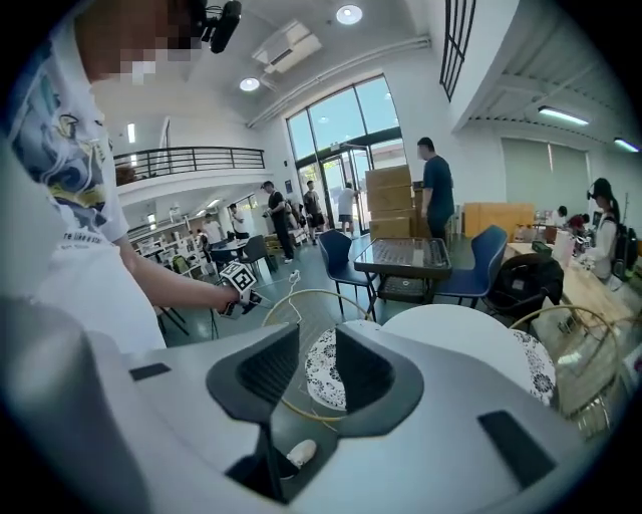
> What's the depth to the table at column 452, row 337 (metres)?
0.391 m
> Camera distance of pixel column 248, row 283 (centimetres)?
45.1 cm
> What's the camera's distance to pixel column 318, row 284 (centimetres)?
227.7 cm
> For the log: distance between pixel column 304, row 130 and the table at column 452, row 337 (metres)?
5.107 m
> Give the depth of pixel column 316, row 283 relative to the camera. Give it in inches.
91.4 in
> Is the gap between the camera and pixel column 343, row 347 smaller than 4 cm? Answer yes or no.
No
